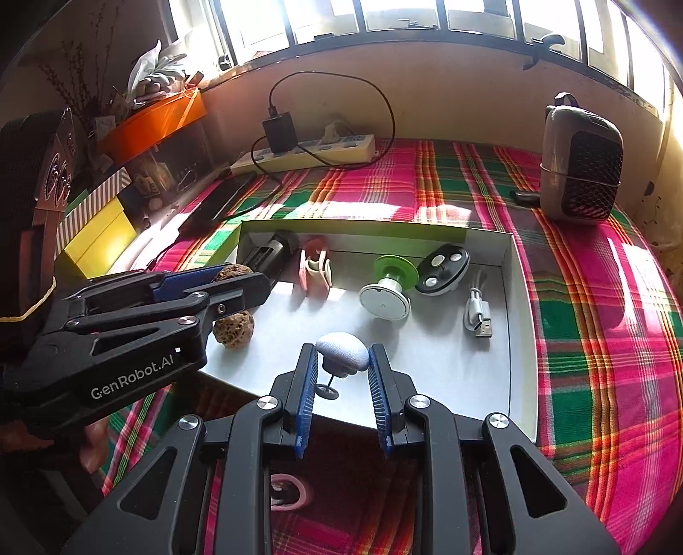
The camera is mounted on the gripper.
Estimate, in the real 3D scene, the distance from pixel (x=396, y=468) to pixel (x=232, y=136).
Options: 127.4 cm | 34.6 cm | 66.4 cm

66.4 cm

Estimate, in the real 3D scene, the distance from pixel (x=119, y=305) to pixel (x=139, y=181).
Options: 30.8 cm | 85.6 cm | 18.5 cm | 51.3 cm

51.3 cm

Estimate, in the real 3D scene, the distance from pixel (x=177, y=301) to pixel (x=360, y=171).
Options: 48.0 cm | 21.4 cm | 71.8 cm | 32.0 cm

32.0 cm

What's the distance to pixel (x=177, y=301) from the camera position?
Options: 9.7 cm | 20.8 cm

9.7 cm

